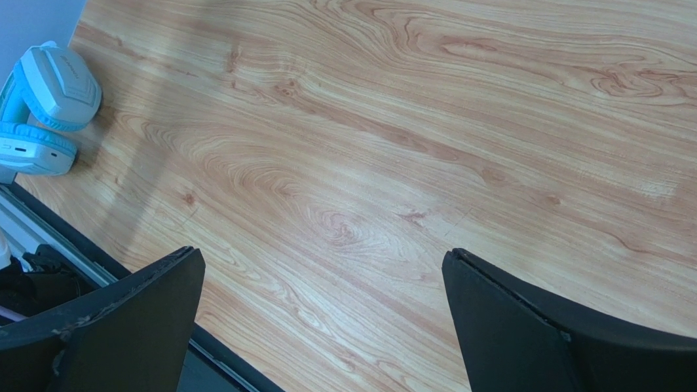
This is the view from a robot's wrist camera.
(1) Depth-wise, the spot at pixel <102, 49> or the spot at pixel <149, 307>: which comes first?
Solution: the spot at pixel <149, 307>
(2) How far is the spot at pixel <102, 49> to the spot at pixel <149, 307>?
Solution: 61.6 cm
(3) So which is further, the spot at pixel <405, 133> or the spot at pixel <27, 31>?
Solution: the spot at pixel <27, 31>
